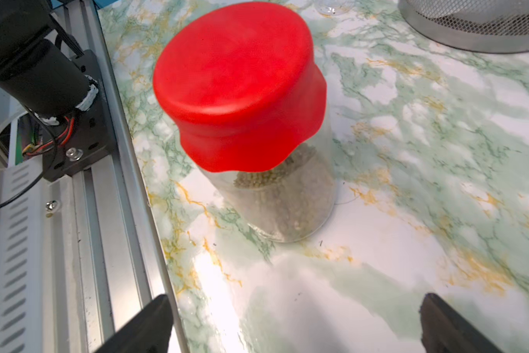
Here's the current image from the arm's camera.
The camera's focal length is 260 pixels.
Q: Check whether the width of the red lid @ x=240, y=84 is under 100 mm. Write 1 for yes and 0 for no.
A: 1
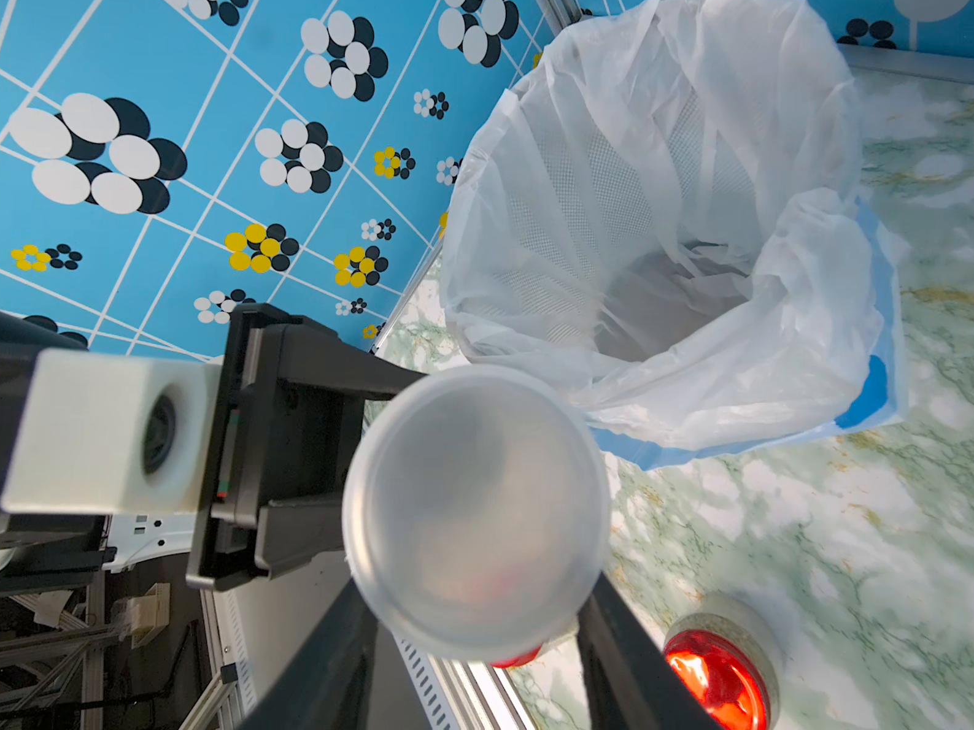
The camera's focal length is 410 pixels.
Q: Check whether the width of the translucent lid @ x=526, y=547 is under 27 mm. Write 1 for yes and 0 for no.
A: 0
